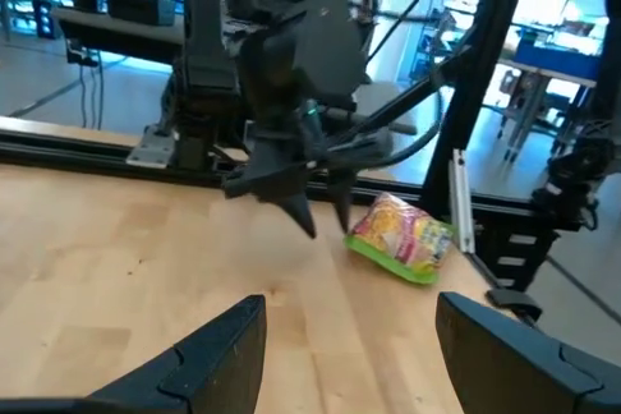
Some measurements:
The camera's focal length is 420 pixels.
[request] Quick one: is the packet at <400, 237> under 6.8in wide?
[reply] Yep
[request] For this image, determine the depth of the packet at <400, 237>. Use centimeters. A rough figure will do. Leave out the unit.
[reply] 46
